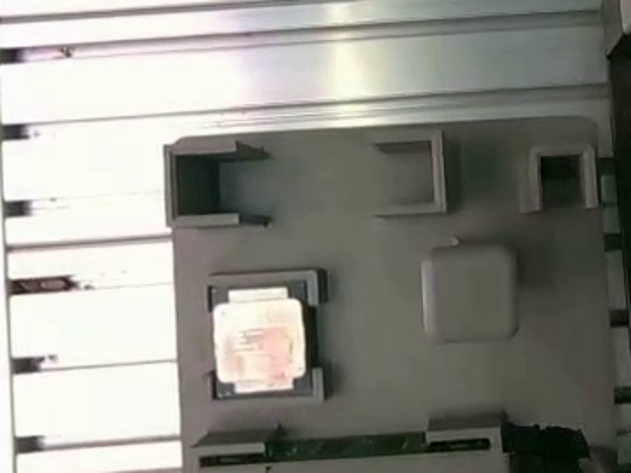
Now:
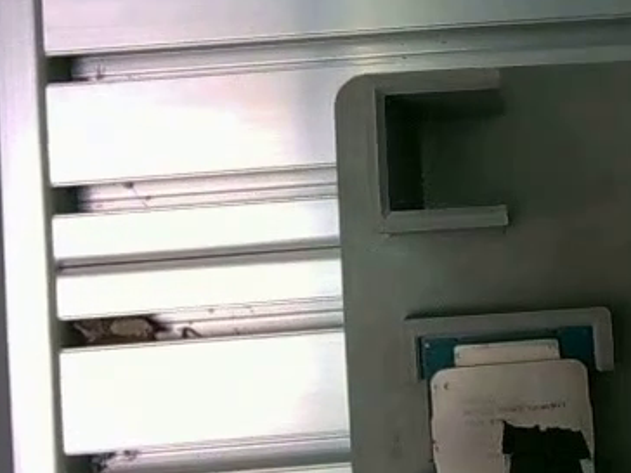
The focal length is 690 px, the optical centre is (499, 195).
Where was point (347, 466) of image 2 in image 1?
[177, 364]
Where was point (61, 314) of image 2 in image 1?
[11, 276]
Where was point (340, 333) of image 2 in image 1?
[172, 285]
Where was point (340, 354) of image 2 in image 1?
[172, 297]
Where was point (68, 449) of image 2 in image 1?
[14, 355]
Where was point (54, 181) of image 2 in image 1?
[7, 198]
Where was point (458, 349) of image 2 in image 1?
[231, 293]
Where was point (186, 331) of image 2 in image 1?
[87, 286]
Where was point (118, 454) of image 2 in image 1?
[46, 359]
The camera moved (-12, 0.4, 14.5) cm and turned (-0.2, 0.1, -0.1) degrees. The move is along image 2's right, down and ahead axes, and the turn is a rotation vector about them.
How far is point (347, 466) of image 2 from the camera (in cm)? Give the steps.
In image 1: (177, 364)
Lens distortion: small
With the camera's turn undone = (177, 364) rotated by (0.2, -0.1, 0.1) degrees = (176, 361)
Shift in x = 176 - 347 = -171 px
Pixels from centre = 176 - 499 = -323 px
Depth = (focal length * move right - pixels from centre * move ahead) / shift = (690 * (-12) - (-323) * 14.5) / (-171) = (-8280 - (-4683.5)) / (-171) = -3596.5 / (-171) = 21.0 cm
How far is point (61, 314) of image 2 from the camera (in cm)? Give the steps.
In image 1: (11, 276)
Lens distortion: too large to triangulate
Depth by eye ~ 20.4 cm
